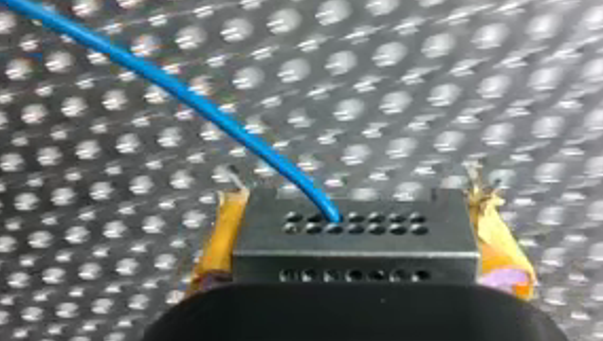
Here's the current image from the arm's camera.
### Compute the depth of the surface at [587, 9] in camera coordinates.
23.6 cm

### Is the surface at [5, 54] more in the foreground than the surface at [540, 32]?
no

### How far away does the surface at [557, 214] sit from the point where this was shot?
26.6 cm

